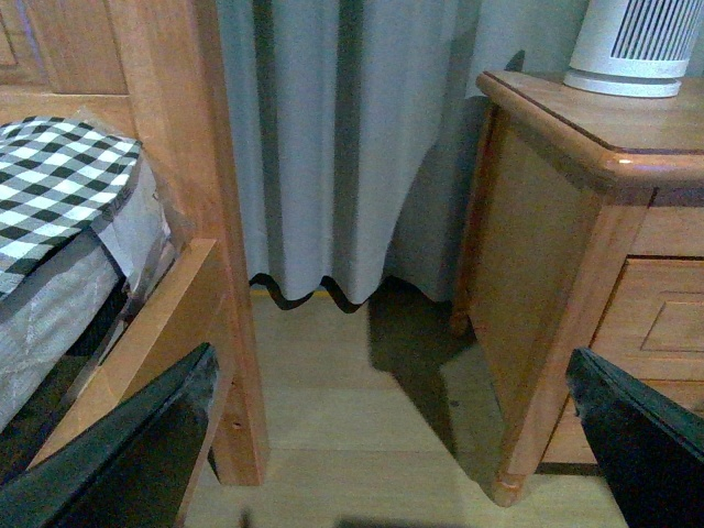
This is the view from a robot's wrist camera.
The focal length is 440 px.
Query: Checking alignment with the nightstand located at [550, 253]: does the arm go left or right?
Result: Right
Query: how much further forward from the gripper tips to the nightstand located at [550, 253]
(Unit: cm)
Result: 31.4 centimetres
